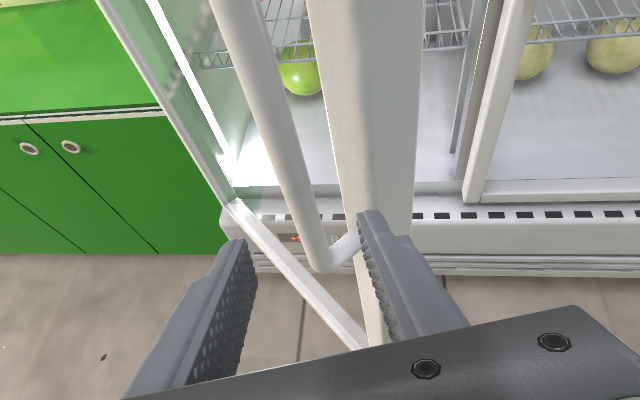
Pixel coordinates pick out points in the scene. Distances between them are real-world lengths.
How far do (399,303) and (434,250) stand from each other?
0.976m

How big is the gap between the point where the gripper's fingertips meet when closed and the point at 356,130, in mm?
64

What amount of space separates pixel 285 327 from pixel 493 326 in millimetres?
1270

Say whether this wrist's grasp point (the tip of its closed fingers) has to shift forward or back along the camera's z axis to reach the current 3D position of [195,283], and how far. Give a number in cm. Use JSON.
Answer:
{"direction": "back", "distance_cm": 4.1}

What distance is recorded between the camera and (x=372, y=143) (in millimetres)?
202

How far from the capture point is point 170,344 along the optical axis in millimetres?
108

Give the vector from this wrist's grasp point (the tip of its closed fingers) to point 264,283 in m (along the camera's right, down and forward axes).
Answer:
(-0.184, 0.264, 1.189)

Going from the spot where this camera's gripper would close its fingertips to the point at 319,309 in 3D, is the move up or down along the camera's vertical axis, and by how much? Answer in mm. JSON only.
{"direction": "down", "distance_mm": 195}

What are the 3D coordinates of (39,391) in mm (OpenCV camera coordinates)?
(-893, 610, 1274)

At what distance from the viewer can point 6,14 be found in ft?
4.103

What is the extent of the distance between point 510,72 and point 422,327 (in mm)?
647

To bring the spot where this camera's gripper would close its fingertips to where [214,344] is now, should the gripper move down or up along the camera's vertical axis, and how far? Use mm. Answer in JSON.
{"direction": "down", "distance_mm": 19}

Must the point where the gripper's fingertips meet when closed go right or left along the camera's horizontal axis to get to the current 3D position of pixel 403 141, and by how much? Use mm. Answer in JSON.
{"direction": "right", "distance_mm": 52}

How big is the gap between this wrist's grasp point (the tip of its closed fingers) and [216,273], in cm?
4.9

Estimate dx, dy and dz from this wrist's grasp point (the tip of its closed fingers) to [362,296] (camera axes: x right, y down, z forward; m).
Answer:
(0.050, 0.077, 0.227)

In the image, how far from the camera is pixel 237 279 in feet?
0.497

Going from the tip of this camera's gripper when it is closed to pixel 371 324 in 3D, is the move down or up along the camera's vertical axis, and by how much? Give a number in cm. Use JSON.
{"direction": "down", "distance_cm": 12.2}

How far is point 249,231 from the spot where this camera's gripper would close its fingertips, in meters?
0.762

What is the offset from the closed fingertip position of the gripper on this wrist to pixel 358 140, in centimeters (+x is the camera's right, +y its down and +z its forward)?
(2.6, -5.3, 1.9)

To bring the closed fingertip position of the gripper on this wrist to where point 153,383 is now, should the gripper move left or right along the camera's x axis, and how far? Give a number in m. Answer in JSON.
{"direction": "left", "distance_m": 0.032}
